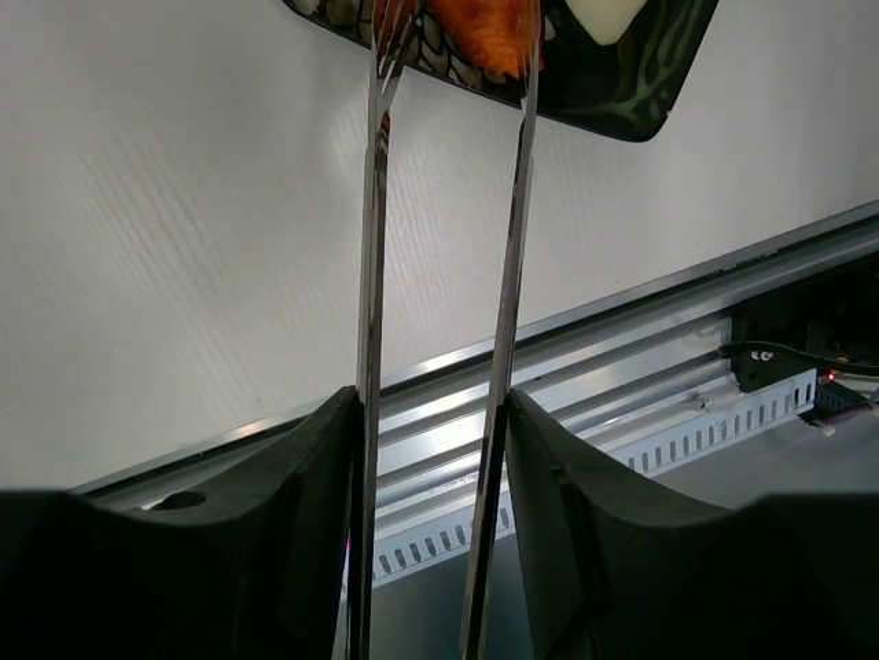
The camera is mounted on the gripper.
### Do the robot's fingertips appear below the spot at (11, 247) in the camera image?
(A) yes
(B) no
A

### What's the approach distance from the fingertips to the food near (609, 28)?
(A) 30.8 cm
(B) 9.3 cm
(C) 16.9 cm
C

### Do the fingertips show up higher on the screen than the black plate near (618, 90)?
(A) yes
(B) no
B

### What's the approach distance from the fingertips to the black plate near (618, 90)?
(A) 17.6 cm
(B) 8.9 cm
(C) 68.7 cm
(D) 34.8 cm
A

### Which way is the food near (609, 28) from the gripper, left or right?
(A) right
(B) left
A

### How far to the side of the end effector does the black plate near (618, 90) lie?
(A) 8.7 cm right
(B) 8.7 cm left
A

